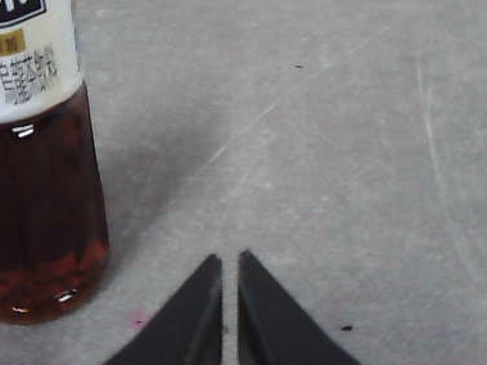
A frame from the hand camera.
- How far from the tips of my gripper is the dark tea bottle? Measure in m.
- around 0.102 m
